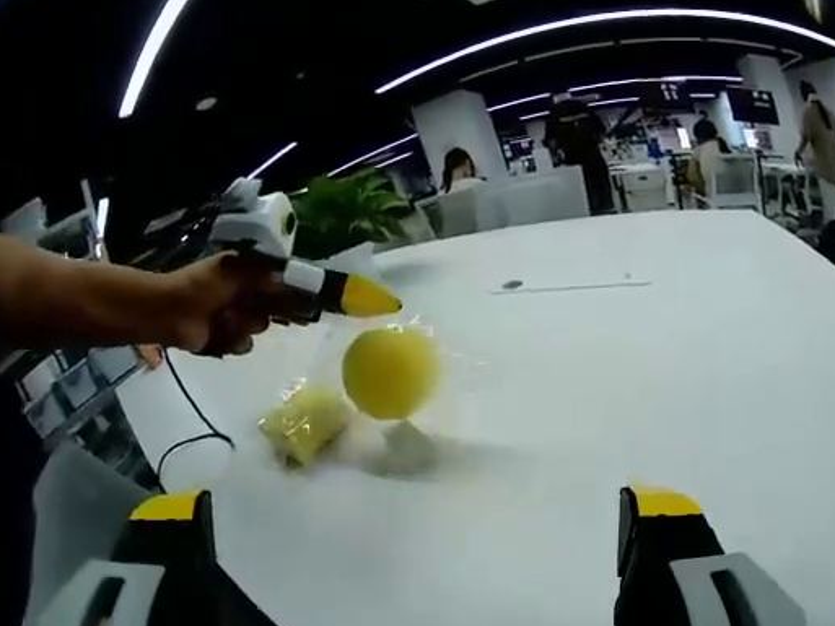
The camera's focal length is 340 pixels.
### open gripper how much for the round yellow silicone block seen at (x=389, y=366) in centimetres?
Approx. 8.1 cm

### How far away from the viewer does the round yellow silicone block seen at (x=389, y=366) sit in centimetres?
Approx. 27.1 cm

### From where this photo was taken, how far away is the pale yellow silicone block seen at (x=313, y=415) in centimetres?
Approx. 34.9 cm

